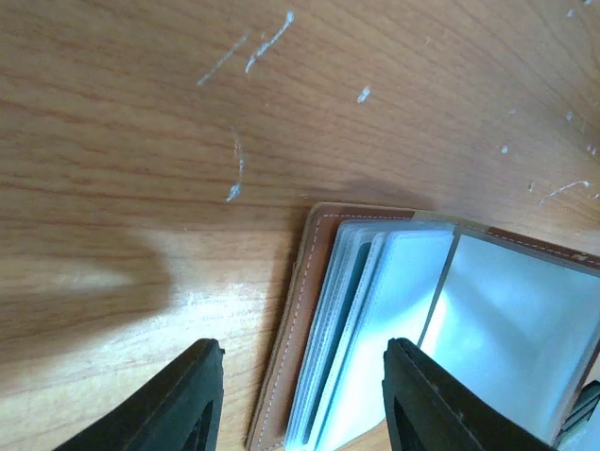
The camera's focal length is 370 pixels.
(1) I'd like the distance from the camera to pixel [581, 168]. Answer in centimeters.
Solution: 25.4 centimeters
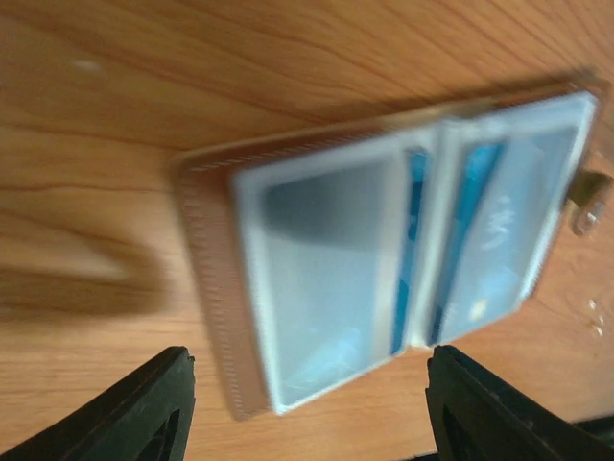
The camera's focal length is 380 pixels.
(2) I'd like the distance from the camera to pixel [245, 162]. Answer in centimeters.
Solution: 9.6 centimeters
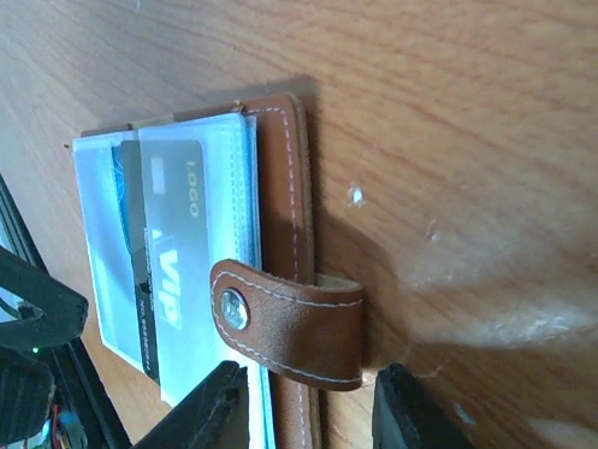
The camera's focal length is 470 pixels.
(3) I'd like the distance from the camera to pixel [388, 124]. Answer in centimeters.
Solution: 8.8 centimeters
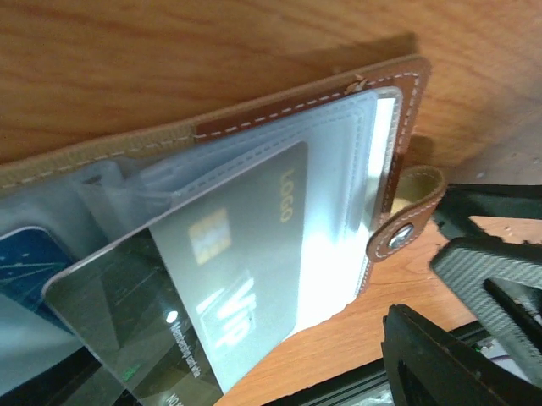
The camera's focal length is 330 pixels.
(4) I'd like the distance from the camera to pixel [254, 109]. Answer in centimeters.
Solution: 6.6 centimeters
